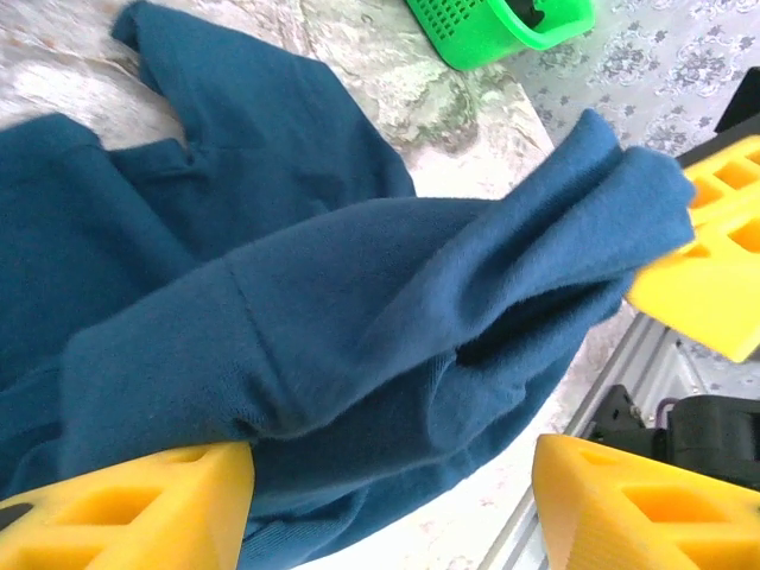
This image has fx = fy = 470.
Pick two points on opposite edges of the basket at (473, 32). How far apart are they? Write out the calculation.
Actual span ≈ 16.7 cm
Edges: (428, 35), (578, 35)
Span in the image = 578 − 428 = 150 px
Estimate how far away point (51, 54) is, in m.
0.26
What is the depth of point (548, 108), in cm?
66.4
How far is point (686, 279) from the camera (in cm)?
11.7
